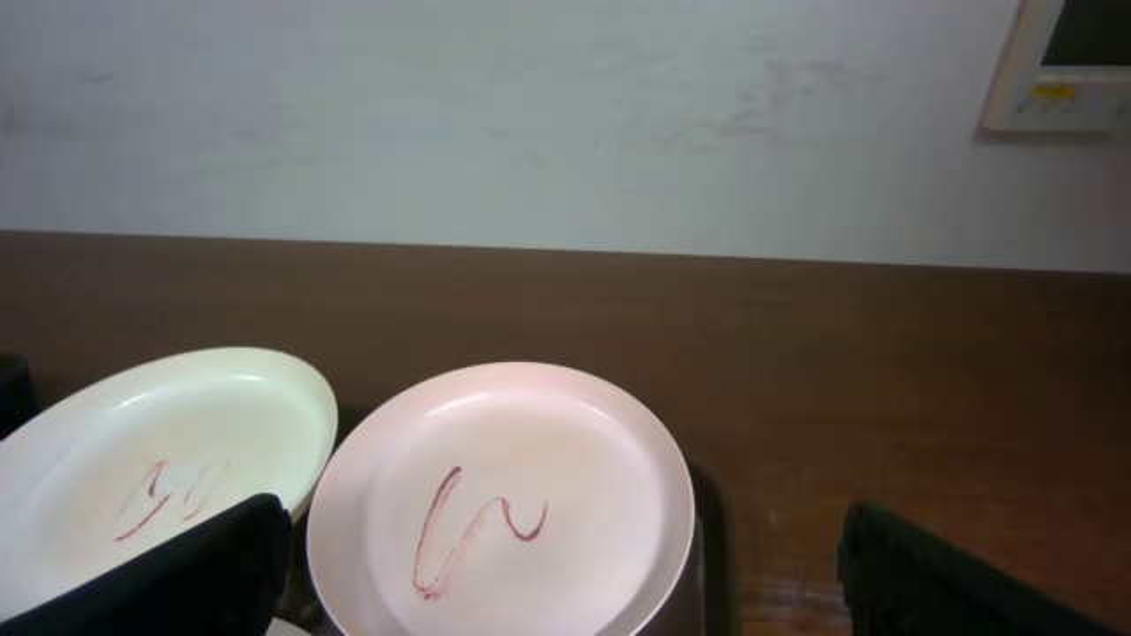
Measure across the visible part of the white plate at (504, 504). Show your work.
True size ~ 18.2 cm
Edges: (313, 499), (691, 499)
Size in pixels = 691 - 313 = 378 px
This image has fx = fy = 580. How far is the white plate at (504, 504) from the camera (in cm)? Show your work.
Distance = focal length * true size / size in pixels = 580 * 18.2 / 378 = 27.9 cm
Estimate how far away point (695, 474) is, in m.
0.33
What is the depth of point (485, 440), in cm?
32.8
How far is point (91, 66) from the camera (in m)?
0.54
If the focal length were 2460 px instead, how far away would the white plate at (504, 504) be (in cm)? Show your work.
Distance = focal length * true size / size in pixels = 2460 * 18.2 / 378 = 118.4 cm
